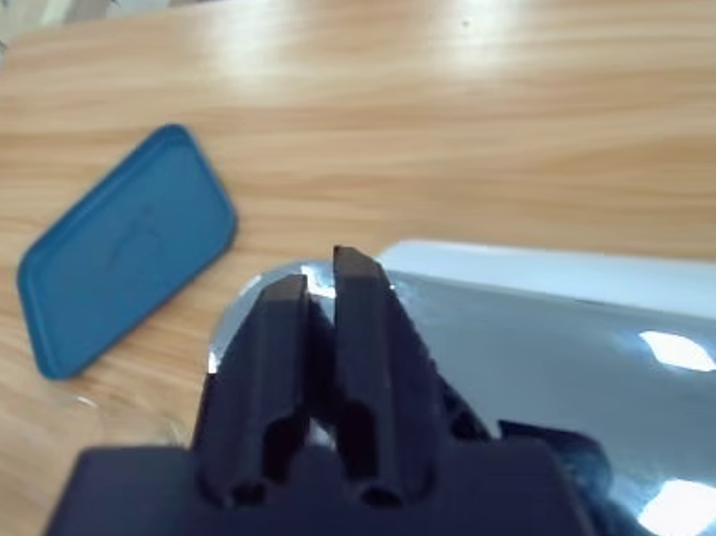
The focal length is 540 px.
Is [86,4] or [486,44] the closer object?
[486,44]

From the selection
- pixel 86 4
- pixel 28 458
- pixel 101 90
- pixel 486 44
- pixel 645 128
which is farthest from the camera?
pixel 86 4

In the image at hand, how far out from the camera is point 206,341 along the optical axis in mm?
409

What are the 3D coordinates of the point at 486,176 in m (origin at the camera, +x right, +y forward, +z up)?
(0.083, 0.368, 0.059)

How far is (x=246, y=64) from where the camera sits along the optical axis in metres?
0.498

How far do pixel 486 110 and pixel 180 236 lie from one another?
258mm

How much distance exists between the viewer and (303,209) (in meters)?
0.417

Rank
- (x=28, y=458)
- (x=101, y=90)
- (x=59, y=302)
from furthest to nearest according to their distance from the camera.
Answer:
(x=101, y=90) > (x=59, y=302) > (x=28, y=458)

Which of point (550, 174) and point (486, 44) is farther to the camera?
point (486, 44)

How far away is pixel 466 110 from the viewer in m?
0.392

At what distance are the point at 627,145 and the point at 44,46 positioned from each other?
64.6 centimetres

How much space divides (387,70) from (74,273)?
0.331 m

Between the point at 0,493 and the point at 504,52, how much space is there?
53.5 cm

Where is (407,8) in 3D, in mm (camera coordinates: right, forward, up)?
(37, 447, 200)

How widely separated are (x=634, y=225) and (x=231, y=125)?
12.75 inches

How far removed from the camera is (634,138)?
0.340 metres

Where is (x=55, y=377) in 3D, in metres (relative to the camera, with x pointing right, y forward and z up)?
(-0.261, 0.449, -0.094)

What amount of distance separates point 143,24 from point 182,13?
52 millimetres

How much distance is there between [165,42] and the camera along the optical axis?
557 millimetres

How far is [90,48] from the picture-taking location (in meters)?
0.611

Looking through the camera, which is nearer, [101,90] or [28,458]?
[28,458]

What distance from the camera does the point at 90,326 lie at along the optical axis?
1.513 ft

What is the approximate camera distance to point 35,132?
60.2cm
